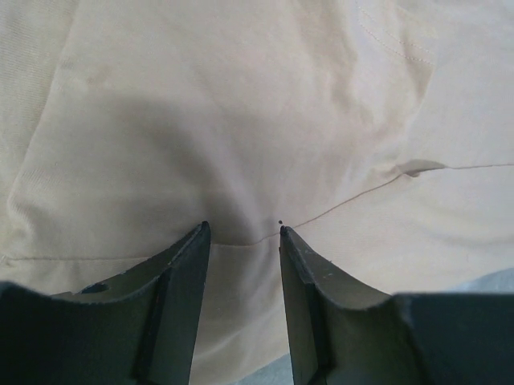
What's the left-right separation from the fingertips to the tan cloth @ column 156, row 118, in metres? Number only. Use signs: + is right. -0.037
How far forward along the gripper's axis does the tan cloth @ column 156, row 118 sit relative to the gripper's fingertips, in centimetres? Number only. 2.7
